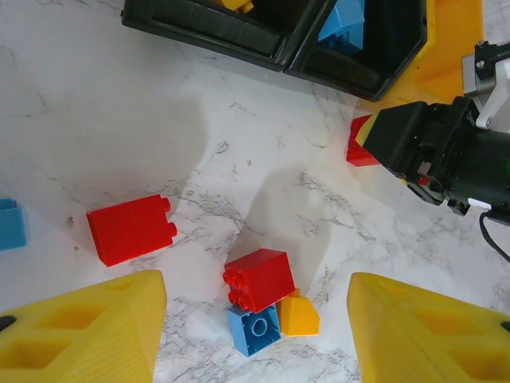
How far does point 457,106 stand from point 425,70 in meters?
0.200

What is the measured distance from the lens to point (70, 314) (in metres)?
0.071

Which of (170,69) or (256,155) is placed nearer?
(170,69)

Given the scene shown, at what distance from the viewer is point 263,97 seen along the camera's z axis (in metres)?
0.270

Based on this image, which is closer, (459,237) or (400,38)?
(400,38)

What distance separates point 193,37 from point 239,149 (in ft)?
0.289

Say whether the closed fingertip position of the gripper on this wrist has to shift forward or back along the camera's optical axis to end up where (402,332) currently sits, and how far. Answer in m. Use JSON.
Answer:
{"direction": "back", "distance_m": 0.034}

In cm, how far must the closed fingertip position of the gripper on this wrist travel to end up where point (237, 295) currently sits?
14.2

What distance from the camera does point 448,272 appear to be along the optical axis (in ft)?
1.393

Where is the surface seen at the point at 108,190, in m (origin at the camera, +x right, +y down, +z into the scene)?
(-0.093, 0.000, 0.199)

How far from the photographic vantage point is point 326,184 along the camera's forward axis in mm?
306

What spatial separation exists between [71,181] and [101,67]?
3.00 inches

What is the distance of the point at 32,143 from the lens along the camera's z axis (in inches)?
7.02

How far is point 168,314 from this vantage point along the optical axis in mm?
215

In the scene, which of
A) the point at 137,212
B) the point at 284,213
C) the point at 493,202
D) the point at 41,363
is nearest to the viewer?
the point at 41,363

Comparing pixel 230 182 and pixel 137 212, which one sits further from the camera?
pixel 230 182

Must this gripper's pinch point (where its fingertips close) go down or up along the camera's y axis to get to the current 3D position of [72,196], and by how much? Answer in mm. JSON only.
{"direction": "up", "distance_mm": 26}

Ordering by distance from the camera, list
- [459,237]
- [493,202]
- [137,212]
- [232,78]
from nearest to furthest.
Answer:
[137,212] → [493,202] → [232,78] → [459,237]

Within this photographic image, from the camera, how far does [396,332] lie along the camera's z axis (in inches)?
2.51

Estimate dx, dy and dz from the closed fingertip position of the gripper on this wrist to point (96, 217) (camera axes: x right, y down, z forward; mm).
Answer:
(-85, -15, 71)

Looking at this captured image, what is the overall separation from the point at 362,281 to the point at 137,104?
7.39 inches

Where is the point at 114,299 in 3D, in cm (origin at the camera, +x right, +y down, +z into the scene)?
(-3.2, 2.5, 7.2)

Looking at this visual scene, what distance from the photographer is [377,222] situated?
13.59 inches

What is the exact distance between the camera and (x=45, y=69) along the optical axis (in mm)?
184

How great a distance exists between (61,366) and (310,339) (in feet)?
0.884

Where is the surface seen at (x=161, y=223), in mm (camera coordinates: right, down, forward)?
(-54, 20, 185)

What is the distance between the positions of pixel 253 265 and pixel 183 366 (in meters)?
0.086
